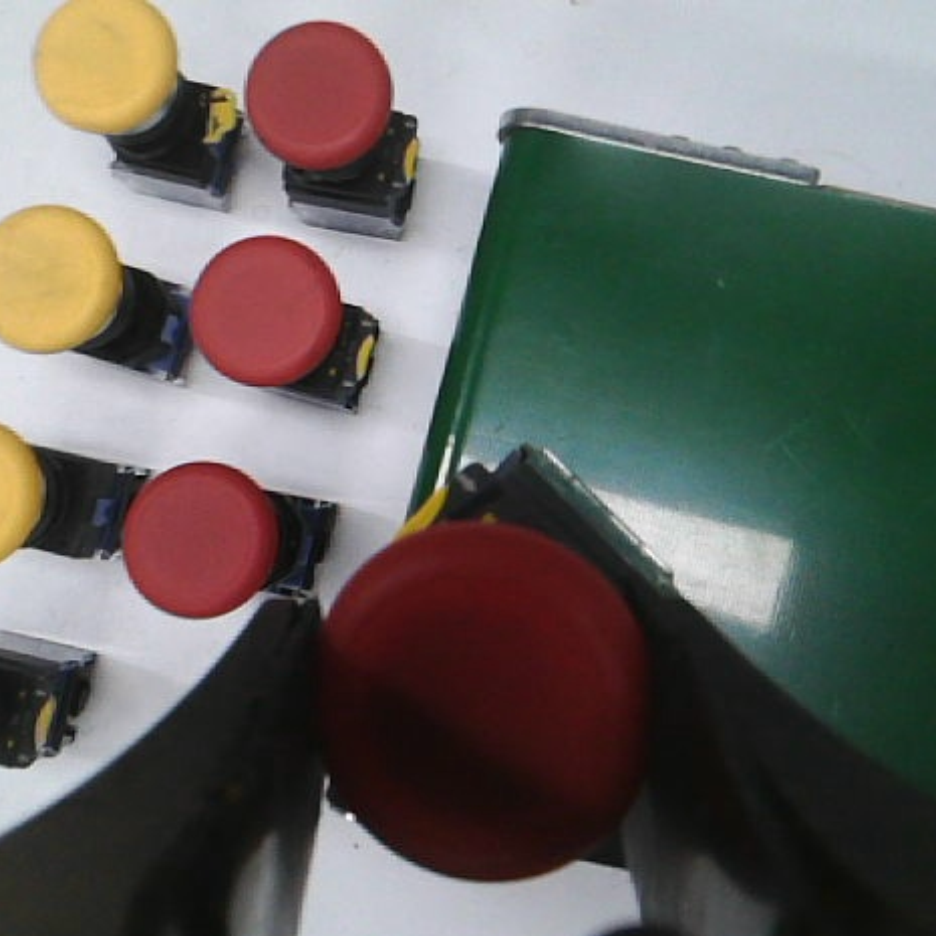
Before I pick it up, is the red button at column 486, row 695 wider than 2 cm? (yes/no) yes
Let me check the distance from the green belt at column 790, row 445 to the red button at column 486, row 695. 15.8 cm
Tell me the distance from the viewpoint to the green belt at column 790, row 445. 24.2 cm
